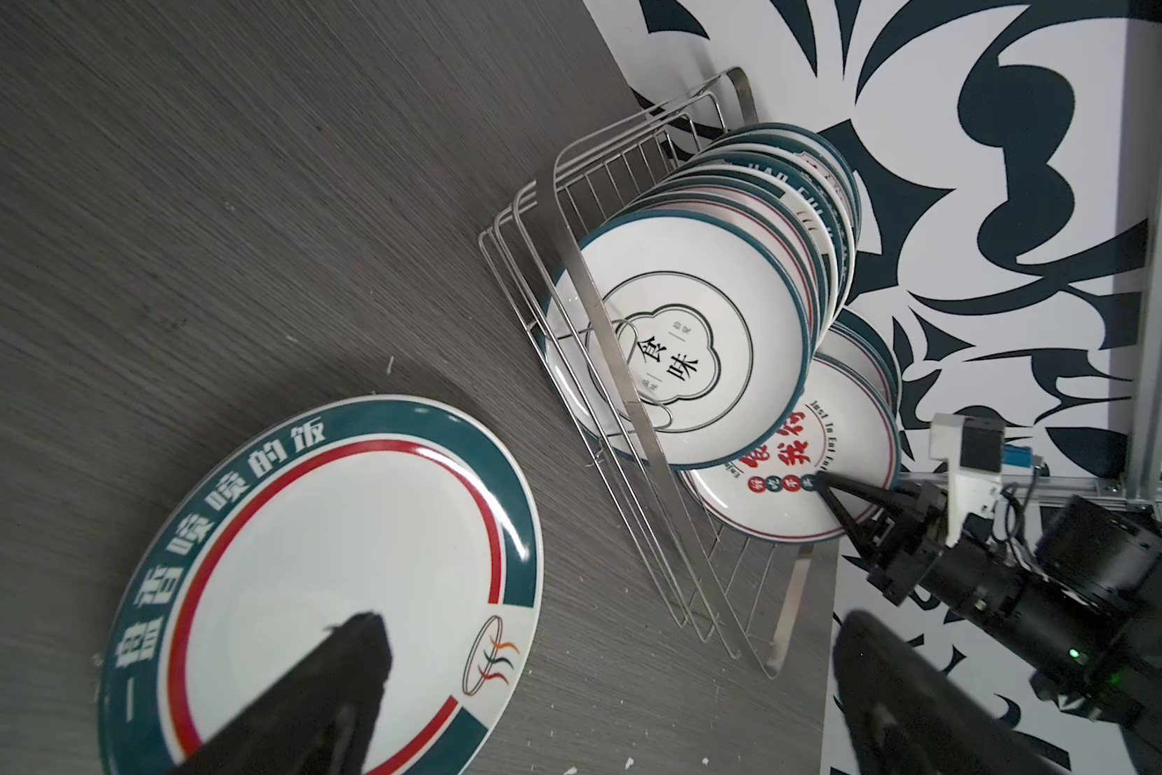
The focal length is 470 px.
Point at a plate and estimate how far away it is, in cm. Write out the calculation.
Pixel: (371, 507)
Endpoints: (126, 593), (538, 610)
Size in pixels = √((538 − 126)² + (610 − 593)²) = 412 px
Physical size ≈ 19.7 cm
Distance from the camera = focal length × physical size / size in pixels = 470 × 19.7 / 412 = 22.5 cm
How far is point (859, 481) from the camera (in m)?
0.430
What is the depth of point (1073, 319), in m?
0.571
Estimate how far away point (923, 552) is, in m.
0.374
